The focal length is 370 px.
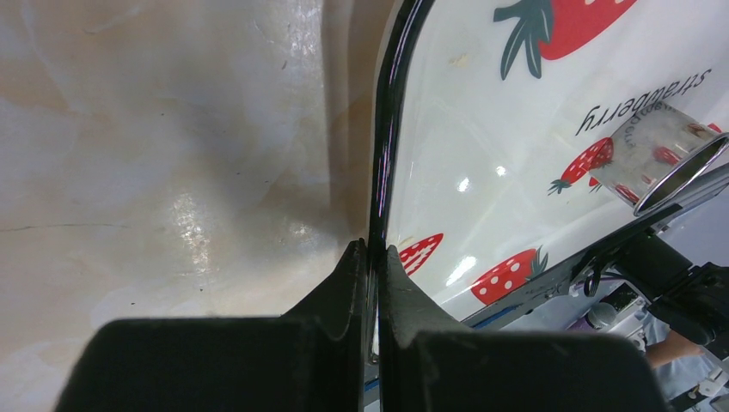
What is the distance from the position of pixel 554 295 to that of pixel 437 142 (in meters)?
0.395

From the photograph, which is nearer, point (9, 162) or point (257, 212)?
point (9, 162)

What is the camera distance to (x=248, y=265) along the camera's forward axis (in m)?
0.132

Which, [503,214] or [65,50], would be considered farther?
[503,214]

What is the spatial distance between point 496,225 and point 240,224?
0.498ft

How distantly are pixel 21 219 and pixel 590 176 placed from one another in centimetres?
27.2

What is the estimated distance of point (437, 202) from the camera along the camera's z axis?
0.161 meters

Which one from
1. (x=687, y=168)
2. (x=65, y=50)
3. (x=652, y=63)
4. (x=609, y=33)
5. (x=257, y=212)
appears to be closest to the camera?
(x=65, y=50)

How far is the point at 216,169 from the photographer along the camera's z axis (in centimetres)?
9.7

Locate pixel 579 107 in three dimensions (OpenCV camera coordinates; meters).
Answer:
(0.095, -0.045, 0.167)

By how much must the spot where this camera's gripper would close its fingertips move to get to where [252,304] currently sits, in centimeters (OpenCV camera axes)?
(-4.8, 2.1, 0.2)

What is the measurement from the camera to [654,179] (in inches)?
7.65

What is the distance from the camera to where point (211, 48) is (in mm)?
76

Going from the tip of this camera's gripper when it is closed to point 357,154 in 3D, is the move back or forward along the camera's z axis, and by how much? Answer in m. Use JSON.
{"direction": "back", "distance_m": 0.029}

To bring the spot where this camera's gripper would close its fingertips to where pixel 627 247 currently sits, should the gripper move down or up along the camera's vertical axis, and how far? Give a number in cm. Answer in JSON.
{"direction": "down", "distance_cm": 3.1}

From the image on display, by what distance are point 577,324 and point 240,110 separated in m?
0.920

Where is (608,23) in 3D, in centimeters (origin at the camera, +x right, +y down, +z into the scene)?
(8.6, -6.6, 13.4)

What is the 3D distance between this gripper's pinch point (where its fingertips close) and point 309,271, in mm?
28

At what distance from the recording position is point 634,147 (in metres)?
0.204

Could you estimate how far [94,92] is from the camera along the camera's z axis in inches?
2.80

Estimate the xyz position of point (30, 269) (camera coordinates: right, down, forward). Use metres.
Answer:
(-0.084, 0.016, 0.091)

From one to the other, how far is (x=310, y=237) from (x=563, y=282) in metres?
0.395

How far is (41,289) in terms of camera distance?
96 millimetres

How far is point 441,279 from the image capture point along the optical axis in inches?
9.05

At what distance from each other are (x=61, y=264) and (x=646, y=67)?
0.776 ft

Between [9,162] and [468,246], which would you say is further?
[468,246]

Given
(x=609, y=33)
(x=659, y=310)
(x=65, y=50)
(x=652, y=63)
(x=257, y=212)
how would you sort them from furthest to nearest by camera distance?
(x=659, y=310) → (x=652, y=63) → (x=609, y=33) → (x=257, y=212) → (x=65, y=50)
